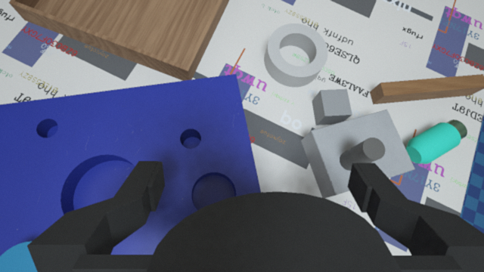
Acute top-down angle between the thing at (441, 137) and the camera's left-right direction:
29°
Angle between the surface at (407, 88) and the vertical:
90°
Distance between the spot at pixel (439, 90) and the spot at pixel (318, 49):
0.11 metres
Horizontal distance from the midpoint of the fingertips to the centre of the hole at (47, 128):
0.13 metres
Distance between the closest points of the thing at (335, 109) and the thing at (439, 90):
0.03 metres
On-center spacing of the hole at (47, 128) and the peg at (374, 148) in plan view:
0.20 metres
